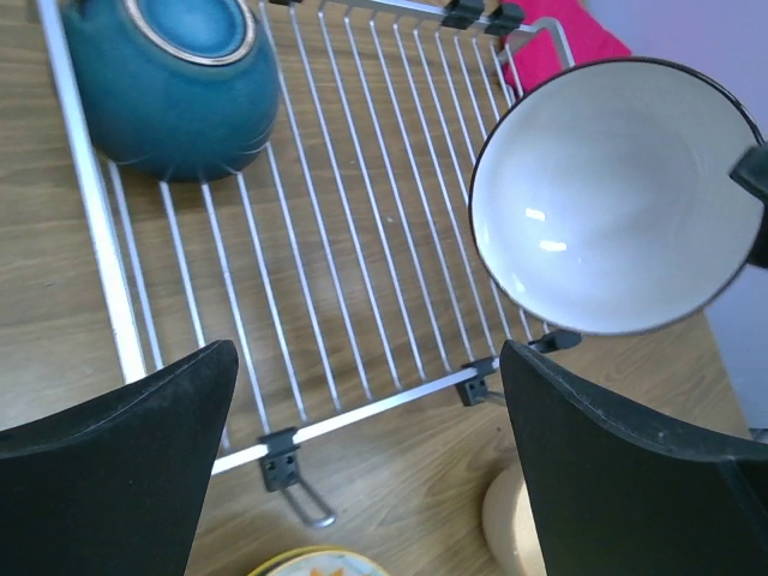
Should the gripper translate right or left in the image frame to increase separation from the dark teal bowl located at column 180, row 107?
right
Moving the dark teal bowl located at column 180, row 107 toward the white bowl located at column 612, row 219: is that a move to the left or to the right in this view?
right
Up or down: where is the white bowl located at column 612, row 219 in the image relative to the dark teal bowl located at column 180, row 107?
down
